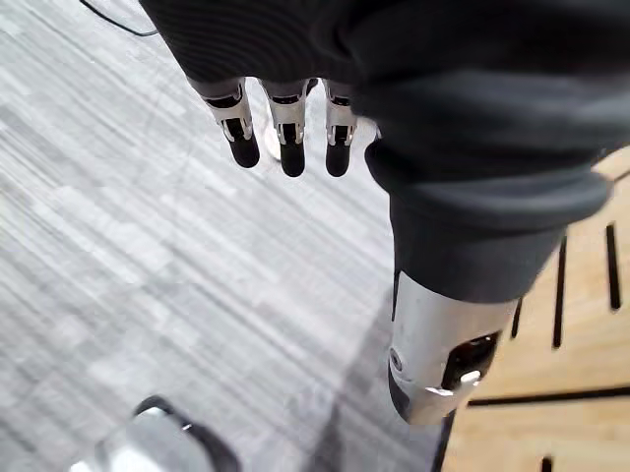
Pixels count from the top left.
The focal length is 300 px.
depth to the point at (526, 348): 58.3 cm
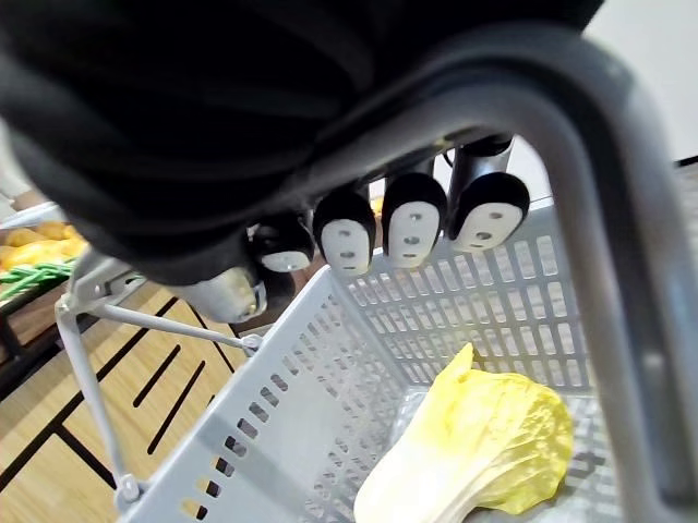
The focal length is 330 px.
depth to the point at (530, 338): 27.1 cm
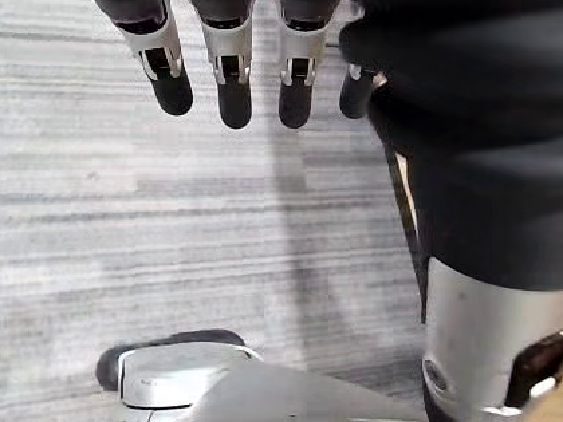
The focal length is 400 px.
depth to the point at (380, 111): 7.0 cm
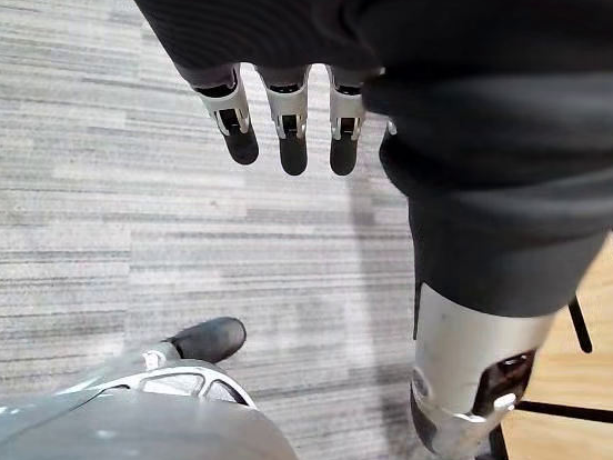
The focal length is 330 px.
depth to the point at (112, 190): 64.2 cm
